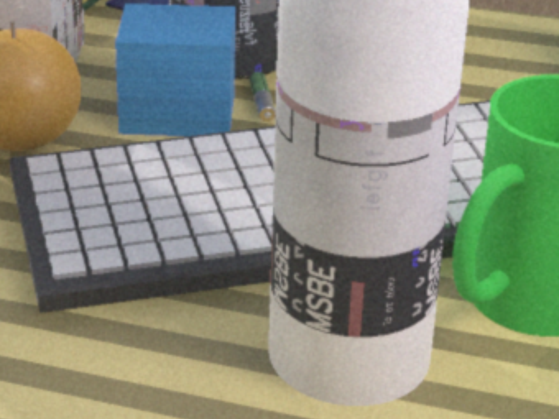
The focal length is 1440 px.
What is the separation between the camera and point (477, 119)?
2.770 ft

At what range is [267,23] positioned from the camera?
888mm

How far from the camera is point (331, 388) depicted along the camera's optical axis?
0.66 metres

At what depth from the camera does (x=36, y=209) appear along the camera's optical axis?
0.76 meters

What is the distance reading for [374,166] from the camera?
0.59 meters

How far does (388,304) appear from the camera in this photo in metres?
0.63

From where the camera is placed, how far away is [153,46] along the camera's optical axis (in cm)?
81.9

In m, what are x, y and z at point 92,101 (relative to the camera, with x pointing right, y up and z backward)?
(-0.115, 0.067, -0.884)

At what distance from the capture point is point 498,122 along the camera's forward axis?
667 millimetres

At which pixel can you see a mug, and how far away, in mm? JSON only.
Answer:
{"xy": [548, 204], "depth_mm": 667}

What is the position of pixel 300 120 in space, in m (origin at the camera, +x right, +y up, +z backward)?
(0.008, 0.036, -0.593)

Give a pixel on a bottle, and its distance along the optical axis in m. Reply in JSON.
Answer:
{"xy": [365, 138], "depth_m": 0.583}
